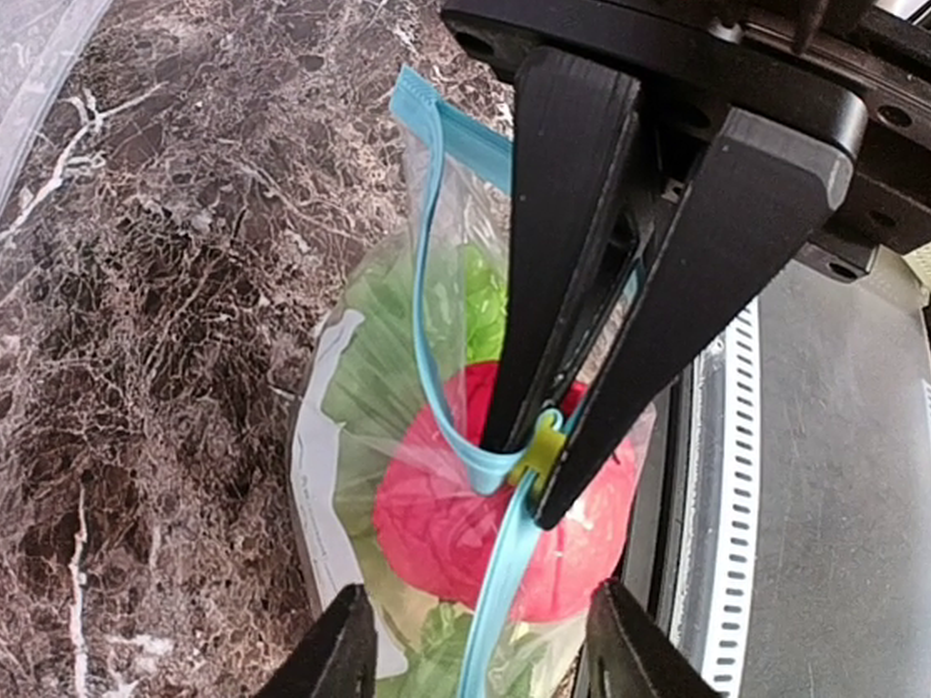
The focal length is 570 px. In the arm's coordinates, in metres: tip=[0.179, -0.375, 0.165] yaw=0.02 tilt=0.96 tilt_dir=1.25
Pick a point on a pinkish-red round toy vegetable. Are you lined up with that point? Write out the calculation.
Pinkish-red round toy vegetable: pixel (437, 530)
Going straight down, the gripper lands at: (477, 603)
Offset right in the image ~ -0.001 m
Offset up in the image ~ 0.015 m
Image right, in the arm's axes = (cos(yaw), sin(yaw)) = (cos(0.02), sin(0.02)) = (1.000, 0.020)
Image up, in the arm's axes = (-sin(yaw), cos(yaw)) = (-0.020, 1.000)
Move = offset right * image right + offset up * image up = -0.001 * (1.000, 0.020) + 0.015 * (-0.020, 1.000) = (-0.001, 0.015) m
Target = tip + move = (0.179, -0.375) + (-0.001, 0.015) = (0.178, -0.360) m
Distance to move = sqrt((-0.001)**2 + 0.015**2) = 0.015 m
Lined up (within 0.02 m)? 0.015 < 0.02, so yes
